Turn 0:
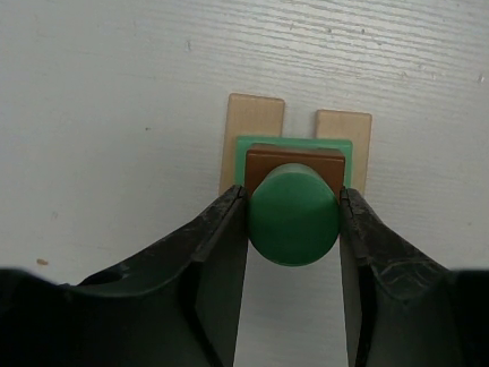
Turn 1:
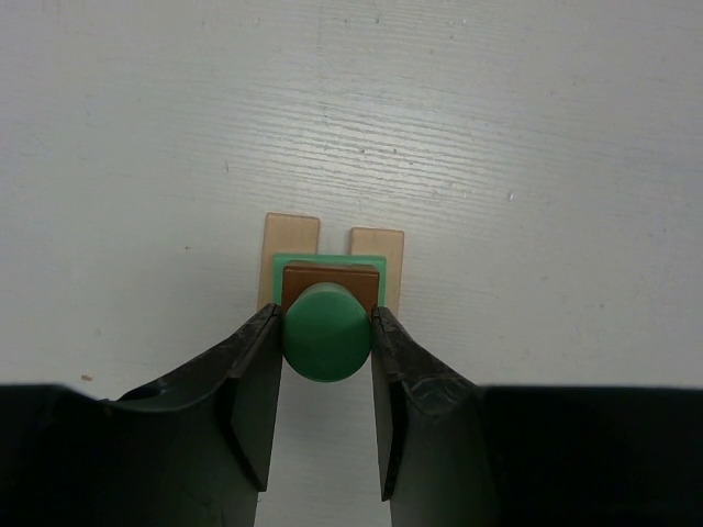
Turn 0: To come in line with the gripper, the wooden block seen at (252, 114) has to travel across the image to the right.
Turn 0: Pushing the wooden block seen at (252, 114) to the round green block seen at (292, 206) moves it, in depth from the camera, closer
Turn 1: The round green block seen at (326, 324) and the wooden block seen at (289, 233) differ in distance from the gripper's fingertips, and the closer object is the round green block.
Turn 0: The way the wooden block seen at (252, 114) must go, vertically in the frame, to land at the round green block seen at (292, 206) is down.
